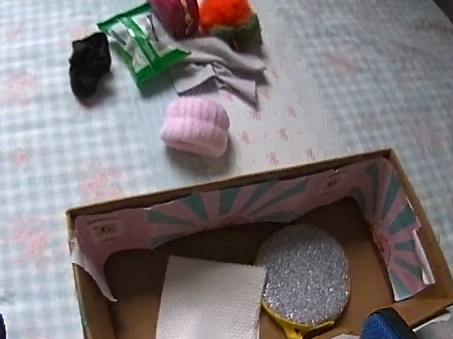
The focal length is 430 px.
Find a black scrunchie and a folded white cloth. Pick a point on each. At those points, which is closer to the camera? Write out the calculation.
Black scrunchie: at (89, 64), depth ~ 47.3 cm
Folded white cloth: at (209, 315), depth ~ 39.6 cm
Depths: 39.6 < 47.3
Closer to the camera: folded white cloth
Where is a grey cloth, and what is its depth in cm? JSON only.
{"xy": [223, 66], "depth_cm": 52.5}
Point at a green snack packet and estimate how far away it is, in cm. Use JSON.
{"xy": [142, 43], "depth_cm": 49.1}
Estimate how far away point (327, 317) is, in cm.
39.0
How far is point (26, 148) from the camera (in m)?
0.459
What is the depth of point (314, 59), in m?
0.557
